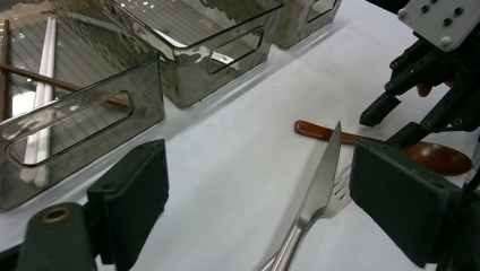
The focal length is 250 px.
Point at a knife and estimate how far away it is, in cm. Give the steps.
Position in the image: (318, 192)
Endpoints: (305, 196), (325, 205)
Apparent size = √((325 − 305)² + (205 − 196)²) = 22 px
Real size ≈ 1.9 cm
Distance = focal length × real size / apparent size = 250 × 1.9 / 22 = 21.6 cm
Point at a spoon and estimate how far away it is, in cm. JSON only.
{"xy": [442, 159], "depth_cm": 25.2}
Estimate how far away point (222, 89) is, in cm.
29.0
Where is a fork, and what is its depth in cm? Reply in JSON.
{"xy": [341, 198], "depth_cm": 22.8}
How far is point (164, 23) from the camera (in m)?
0.352
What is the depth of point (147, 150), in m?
0.089
